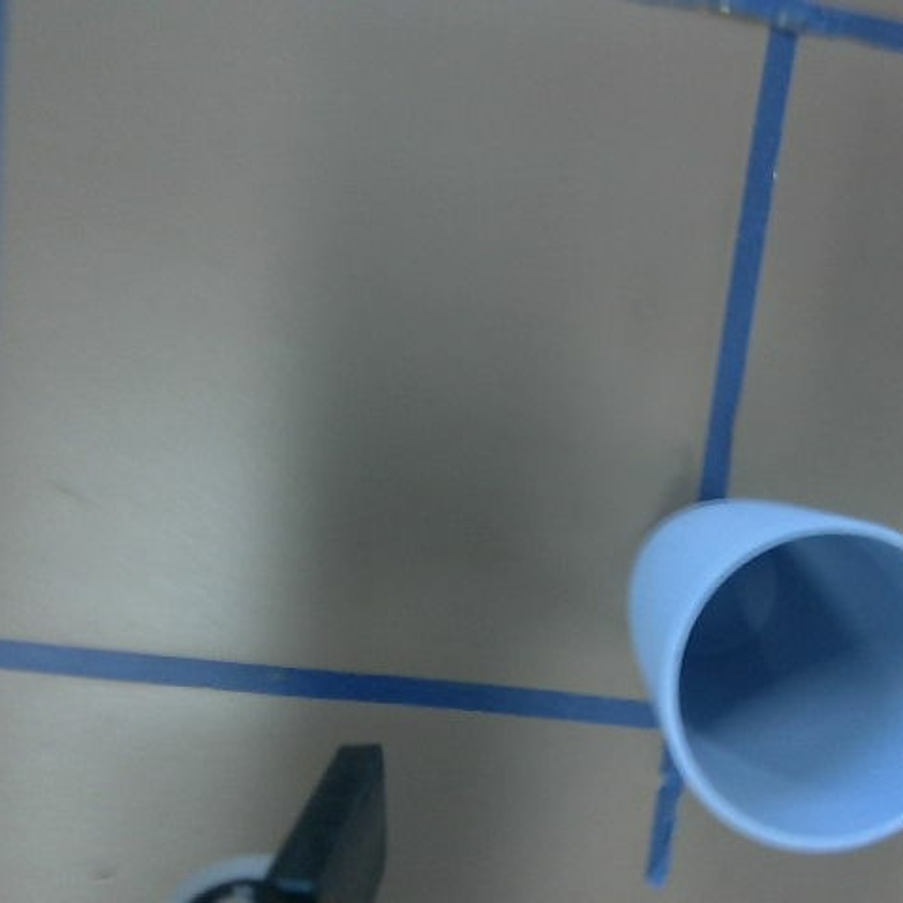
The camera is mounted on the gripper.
Is the robot's tool lined up with the cup, allowing 3.5 cm of error? (yes/no) No.
Along the gripper's pointing direction, how far is the fingertip plane from the cup? Roughly is fine. The fingertips would come level with the cup after a forward move of 12 cm.
